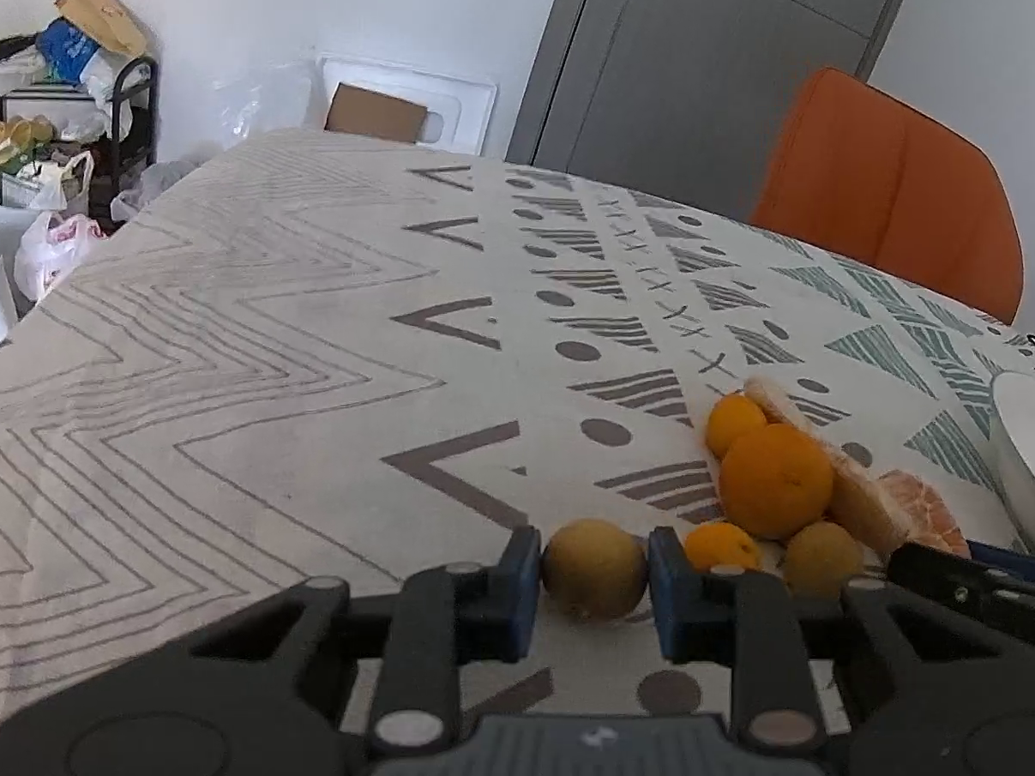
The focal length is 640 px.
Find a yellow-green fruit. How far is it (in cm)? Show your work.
Location: (592, 562)
Edge pixels: (594, 520), (594, 619)
Size in the image = 619 - 520 = 99 px
Real size ≈ 2.3 cm
Distance = focal length × real size / size in the image = 640 × 2.3 / 99 = 14.9 cm
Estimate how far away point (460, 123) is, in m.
1.47
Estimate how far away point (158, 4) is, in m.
1.10
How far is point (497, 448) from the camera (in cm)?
19.9
